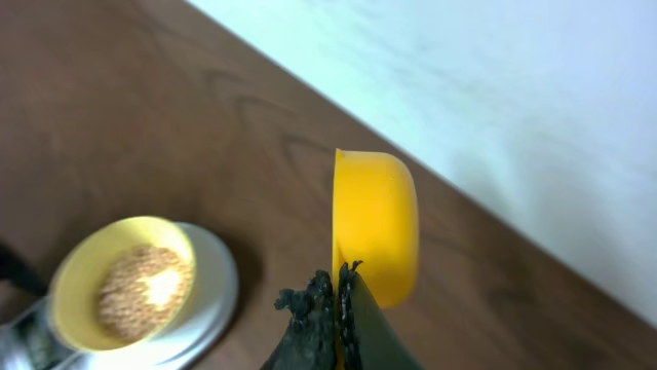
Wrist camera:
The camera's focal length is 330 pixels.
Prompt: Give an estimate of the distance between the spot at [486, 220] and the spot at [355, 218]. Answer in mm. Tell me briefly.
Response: That's roughly 362 mm.

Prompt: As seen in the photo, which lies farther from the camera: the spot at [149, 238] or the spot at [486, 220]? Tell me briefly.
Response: The spot at [486, 220] is further.

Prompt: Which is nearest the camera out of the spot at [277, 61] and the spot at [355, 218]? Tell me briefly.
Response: It's the spot at [355, 218].

